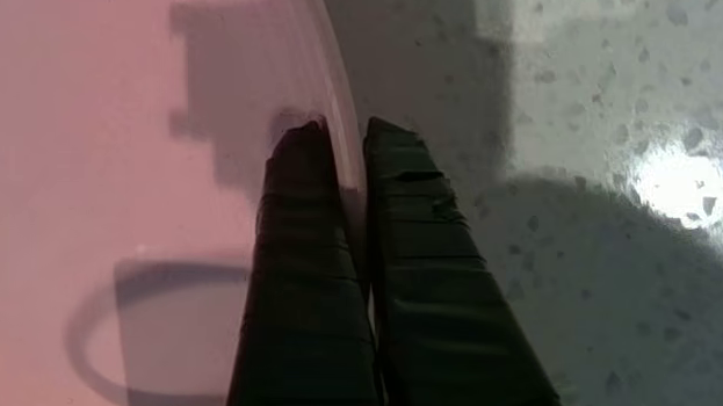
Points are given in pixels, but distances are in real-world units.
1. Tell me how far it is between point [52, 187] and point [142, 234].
about 1 inch
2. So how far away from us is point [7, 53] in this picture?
about 7 inches
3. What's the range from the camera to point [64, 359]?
about 7 inches
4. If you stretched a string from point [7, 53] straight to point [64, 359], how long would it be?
about 3 inches
